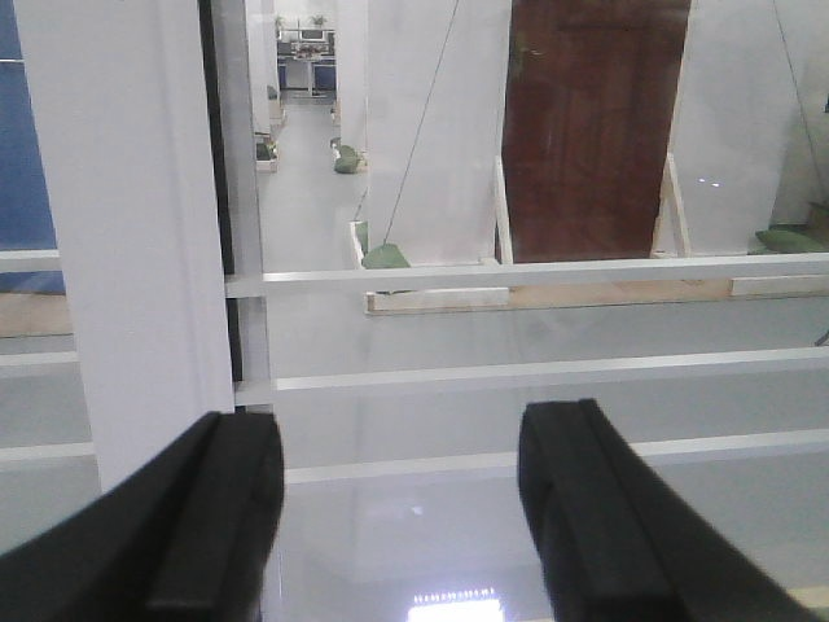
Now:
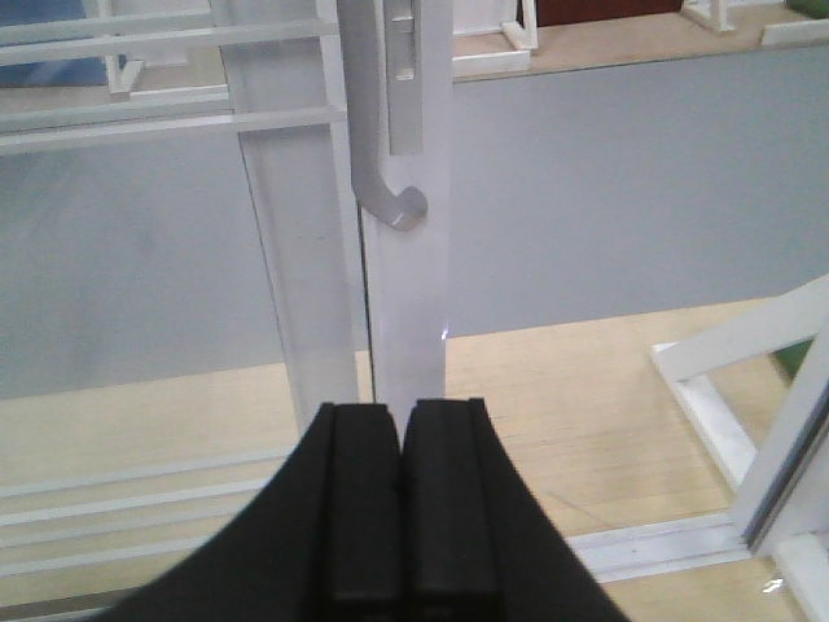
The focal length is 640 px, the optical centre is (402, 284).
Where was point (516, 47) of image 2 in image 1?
[494, 282]
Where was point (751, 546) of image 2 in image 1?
out of view
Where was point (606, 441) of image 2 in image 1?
out of view
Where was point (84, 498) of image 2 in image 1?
out of view
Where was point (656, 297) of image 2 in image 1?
hidden
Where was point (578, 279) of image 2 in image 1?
hidden
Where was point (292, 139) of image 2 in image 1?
hidden
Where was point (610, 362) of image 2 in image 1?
out of view
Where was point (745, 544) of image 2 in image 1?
out of view
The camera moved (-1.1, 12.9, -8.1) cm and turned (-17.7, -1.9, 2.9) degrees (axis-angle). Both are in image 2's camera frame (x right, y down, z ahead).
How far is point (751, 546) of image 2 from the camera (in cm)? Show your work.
Same point in image 1: out of view, so can't triangulate
Depth by eye ≈ 101.8 cm
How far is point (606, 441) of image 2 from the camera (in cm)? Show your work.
Same point in image 1: out of view, so can't triangulate
Depth by eye ≈ 122.9 cm
